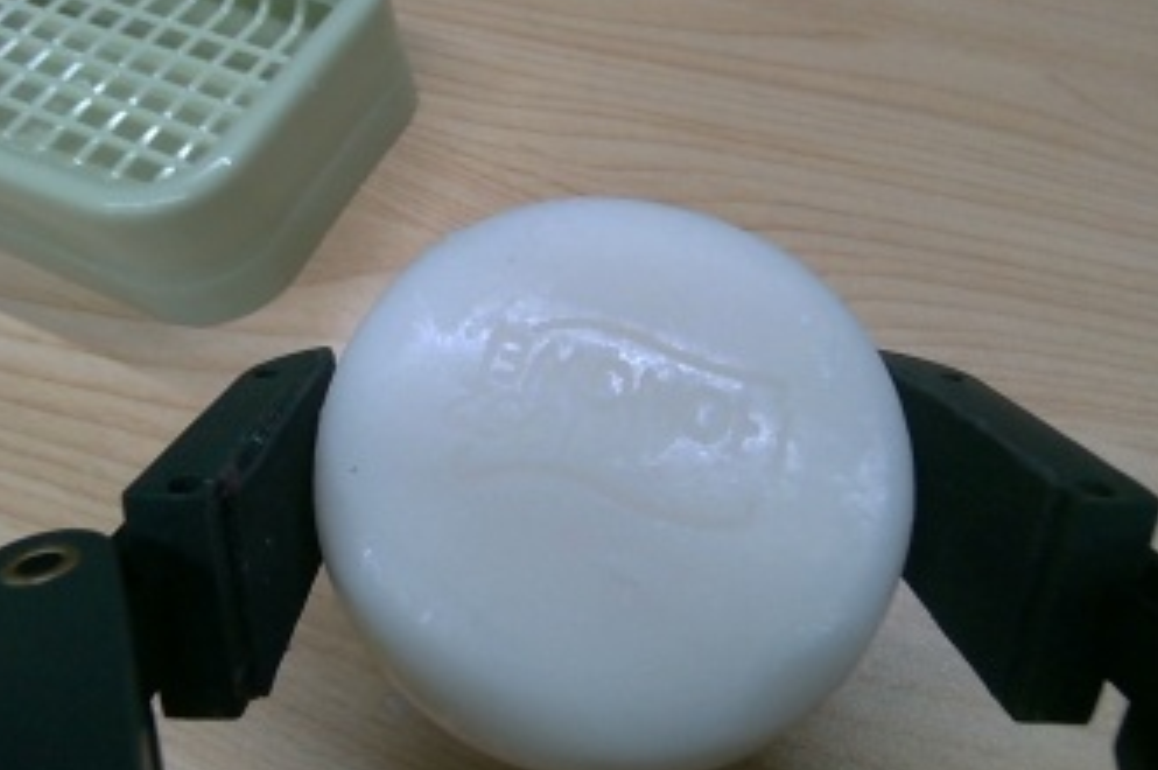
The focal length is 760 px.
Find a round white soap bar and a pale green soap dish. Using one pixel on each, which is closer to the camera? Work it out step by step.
Round white soap bar: pixel (613, 477), depth ~ 7.3 cm
Pale green soap dish: pixel (131, 110), depth ~ 16.3 cm
Compare the depths: 7.3 < 16.3
Closer: round white soap bar
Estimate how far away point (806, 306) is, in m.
0.08
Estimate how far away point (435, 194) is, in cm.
17.1
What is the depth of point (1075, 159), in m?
0.17
